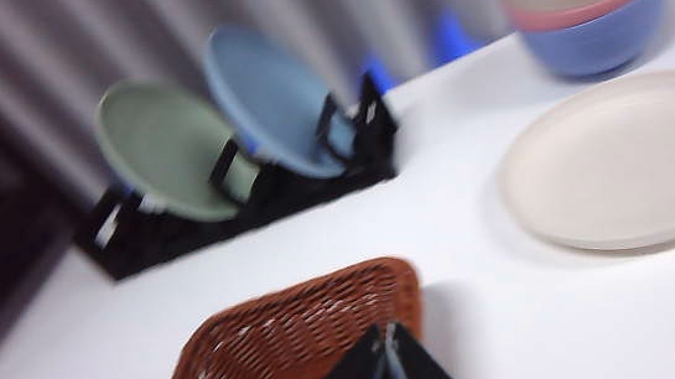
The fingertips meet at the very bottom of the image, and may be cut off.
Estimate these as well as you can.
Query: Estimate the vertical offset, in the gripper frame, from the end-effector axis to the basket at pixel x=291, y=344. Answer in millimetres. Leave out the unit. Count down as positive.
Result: 167
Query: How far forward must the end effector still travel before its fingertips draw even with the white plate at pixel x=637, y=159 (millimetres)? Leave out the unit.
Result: 328
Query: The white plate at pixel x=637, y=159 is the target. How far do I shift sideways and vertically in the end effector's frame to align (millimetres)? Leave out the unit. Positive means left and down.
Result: -197, 35
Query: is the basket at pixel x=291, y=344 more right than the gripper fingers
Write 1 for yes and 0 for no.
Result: 0
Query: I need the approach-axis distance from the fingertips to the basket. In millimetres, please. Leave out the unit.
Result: 269
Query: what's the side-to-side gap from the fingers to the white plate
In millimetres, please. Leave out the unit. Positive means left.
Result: -197
